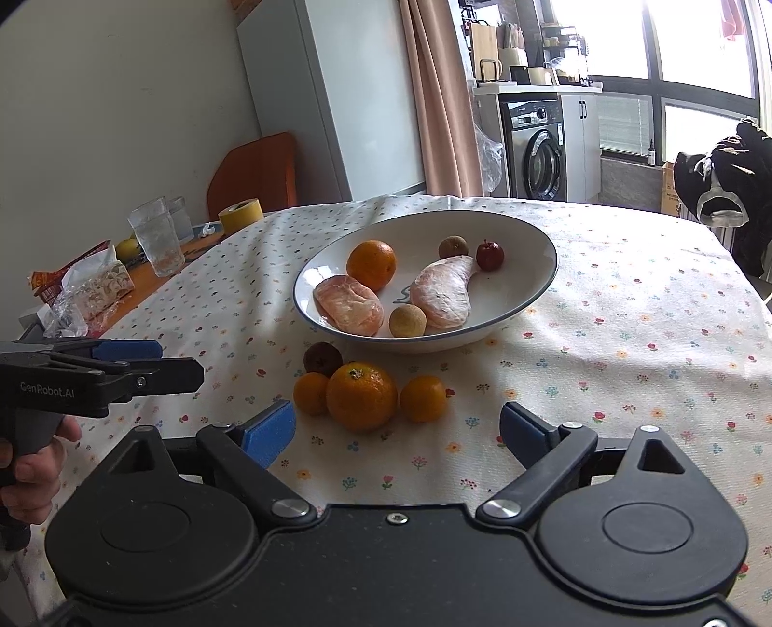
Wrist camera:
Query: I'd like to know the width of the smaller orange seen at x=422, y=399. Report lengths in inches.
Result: about 1.0 in
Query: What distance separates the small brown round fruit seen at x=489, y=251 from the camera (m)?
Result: about 0.296 m
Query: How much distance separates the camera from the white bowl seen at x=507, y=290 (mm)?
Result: about 272 mm
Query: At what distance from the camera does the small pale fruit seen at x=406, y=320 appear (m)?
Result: about 0.234 m
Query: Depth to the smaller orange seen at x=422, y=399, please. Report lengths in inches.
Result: about 7.4 in
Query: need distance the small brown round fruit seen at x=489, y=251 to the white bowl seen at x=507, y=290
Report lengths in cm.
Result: about 4.4 cm
